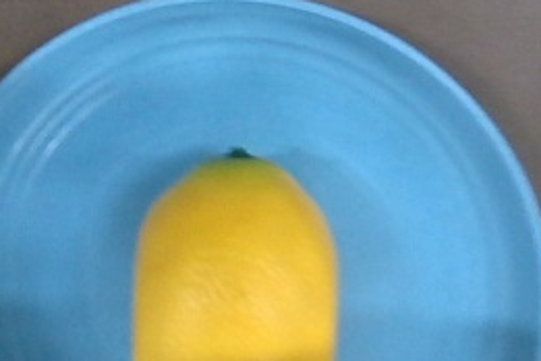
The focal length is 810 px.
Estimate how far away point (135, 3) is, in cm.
23.2
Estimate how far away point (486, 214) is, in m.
0.244
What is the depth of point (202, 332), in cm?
21.1
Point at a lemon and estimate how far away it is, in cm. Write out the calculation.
Location: (237, 285)
Opposite edges: (133, 304), (336, 304)
Size in the image = 336 − 133 = 203 px
Physical size ≈ 5.6 cm
Depth = focal length × physical size ÷ size in the image = 810 × 5.6 ÷ 203 = 22.3 cm
